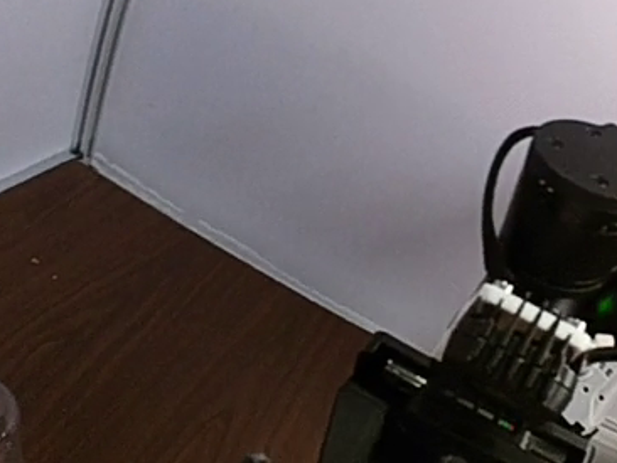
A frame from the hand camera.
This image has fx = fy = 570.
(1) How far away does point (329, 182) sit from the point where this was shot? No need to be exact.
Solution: 771 mm
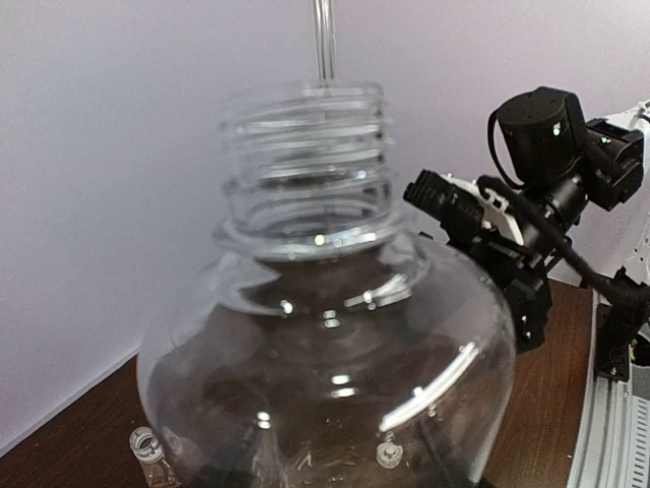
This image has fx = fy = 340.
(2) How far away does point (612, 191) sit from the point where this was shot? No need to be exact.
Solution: 218 mm
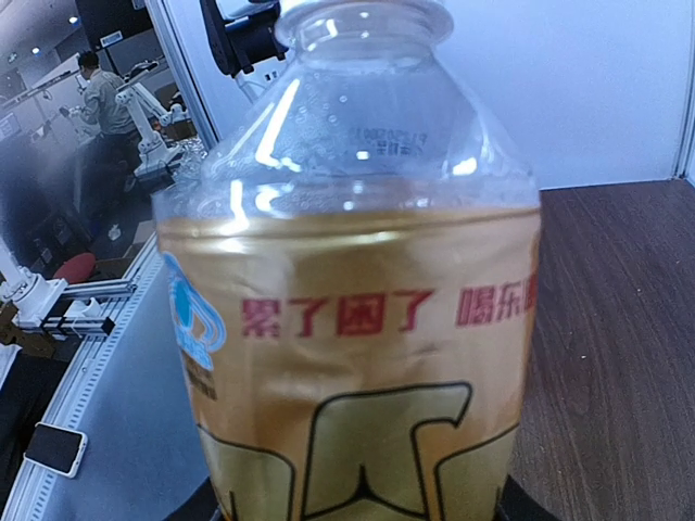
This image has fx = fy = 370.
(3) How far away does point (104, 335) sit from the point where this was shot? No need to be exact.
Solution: 609 mm
